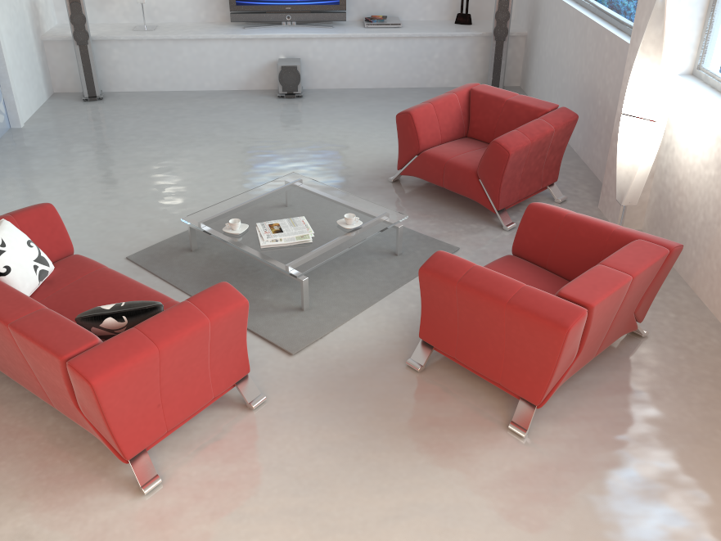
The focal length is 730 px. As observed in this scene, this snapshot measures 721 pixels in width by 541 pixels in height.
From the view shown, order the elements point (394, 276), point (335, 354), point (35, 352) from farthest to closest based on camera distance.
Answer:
1. point (394, 276)
2. point (335, 354)
3. point (35, 352)

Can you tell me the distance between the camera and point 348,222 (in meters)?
4.95

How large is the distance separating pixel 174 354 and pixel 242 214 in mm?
1975

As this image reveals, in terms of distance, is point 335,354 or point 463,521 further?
point 335,354

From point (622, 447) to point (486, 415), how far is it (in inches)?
26.7

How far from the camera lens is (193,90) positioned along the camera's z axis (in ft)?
27.9

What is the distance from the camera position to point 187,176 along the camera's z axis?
640cm

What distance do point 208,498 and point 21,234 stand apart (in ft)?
6.30

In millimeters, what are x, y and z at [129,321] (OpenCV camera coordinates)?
(-1074, 236, 3376)

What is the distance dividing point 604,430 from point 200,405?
2047 millimetres

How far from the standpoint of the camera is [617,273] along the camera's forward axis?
3.61 metres

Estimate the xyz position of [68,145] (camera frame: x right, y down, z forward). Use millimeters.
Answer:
(-2829, -1213, 7014)

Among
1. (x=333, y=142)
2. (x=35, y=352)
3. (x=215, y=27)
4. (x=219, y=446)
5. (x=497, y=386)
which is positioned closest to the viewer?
(x=35, y=352)

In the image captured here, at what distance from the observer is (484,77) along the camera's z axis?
867 centimetres

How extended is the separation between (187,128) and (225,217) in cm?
273

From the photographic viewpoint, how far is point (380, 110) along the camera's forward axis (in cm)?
796

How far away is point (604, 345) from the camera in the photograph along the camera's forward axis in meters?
3.95

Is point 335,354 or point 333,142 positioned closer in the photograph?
point 335,354

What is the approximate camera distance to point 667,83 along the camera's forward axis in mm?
4522

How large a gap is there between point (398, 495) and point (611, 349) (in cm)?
171

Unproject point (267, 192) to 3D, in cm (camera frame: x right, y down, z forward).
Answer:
(-70, -58, 543)

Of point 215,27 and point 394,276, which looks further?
point 215,27

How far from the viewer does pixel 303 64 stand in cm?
844
